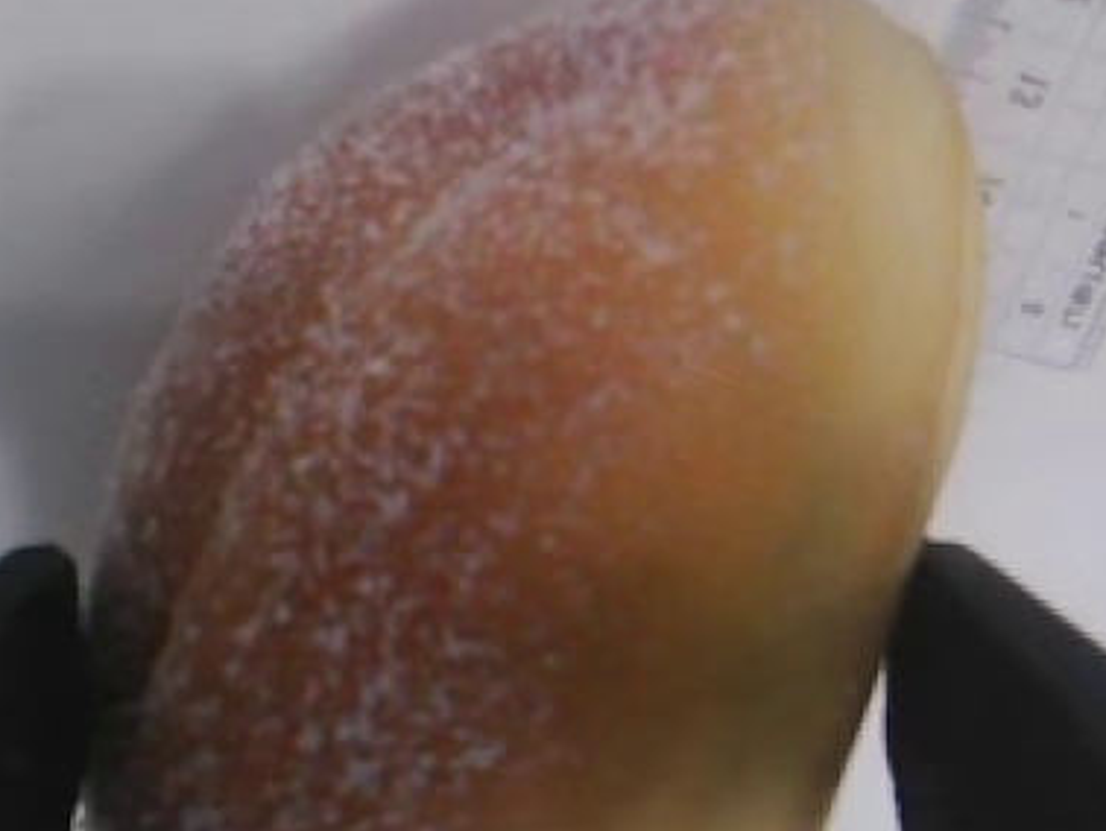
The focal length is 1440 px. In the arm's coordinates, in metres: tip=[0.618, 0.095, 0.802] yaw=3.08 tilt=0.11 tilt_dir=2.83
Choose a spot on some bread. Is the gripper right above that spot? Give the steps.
Bread: at (539, 434)
Going straight down, the gripper lands at: (489, 651)
Gap right in the picture ≈ 0.001 m
Gap up in the picture ≈ 0.031 m
Picture right, in the arm's axes = (cos(yaw), sin(yaw)) = (cos(3.08), sin(3.08)) = (-0.998, 0.062)
Picture up, in the arm's axes = (-sin(yaw), cos(yaw)) = (-0.062, -0.998)
Move = gap right * picture right + gap up * picture up = 0.001 * (-0.998, 0.062) + 0.031 * (-0.062, -0.998) = (-0.003, -0.031) m
New position = tip + move = (0.618, 0.095) + (-0.003, -0.031) = (0.615, 0.064) m
Length of the move = sqrt((-0.003)^2 + (-0.031)^2) = 0.031 m
Lined up (within 0.02 m)? 0.031 >= 0.02, so no
